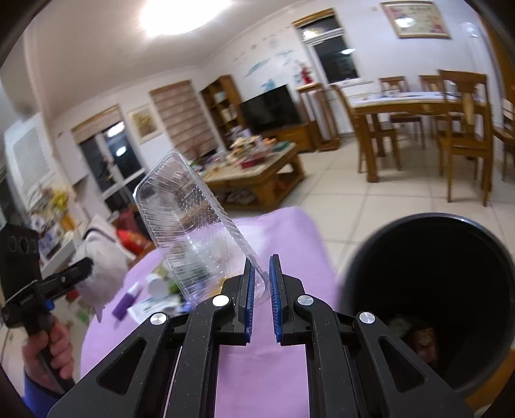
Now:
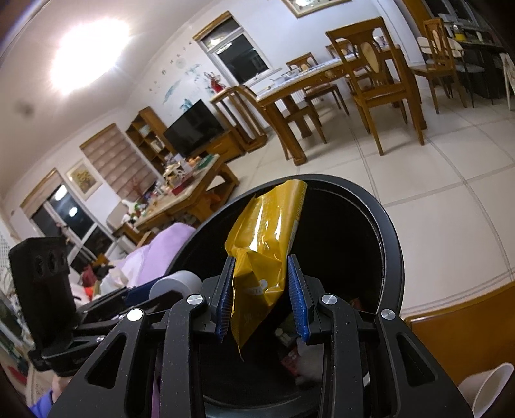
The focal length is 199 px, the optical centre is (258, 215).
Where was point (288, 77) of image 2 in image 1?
[386, 96]
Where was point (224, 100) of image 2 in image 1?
[310, 93]
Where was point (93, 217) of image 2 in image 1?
[143, 163]
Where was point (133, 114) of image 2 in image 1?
[211, 77]
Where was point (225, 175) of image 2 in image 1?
[295, 165]
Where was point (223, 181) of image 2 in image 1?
[290, 170]
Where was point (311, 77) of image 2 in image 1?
[409, 103]
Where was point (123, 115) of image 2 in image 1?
[200, 75]
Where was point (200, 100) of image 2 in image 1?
[285, 86]
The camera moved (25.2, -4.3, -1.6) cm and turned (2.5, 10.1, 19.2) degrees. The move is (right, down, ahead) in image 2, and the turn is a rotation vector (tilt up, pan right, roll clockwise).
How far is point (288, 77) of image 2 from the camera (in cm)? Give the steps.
Same point in image 1: (386, 96)
Lens distortion: too large to triangulate
Depth ≈ 157.3 cm
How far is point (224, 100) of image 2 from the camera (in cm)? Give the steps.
Same point in image 1: (310, 93)
Lens distortion: too large to triangulate
Depth ≈ 322.3 cm
